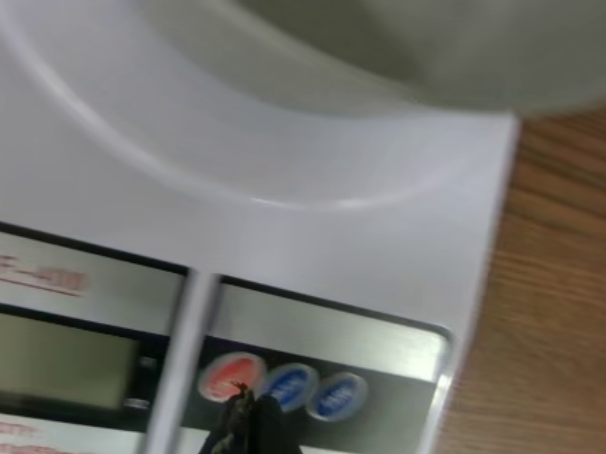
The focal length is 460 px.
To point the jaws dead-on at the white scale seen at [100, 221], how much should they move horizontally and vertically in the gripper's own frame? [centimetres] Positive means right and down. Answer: -3.5, -3.4
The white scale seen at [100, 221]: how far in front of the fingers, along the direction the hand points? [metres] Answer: 0.025
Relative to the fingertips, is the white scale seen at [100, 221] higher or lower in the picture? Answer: higher
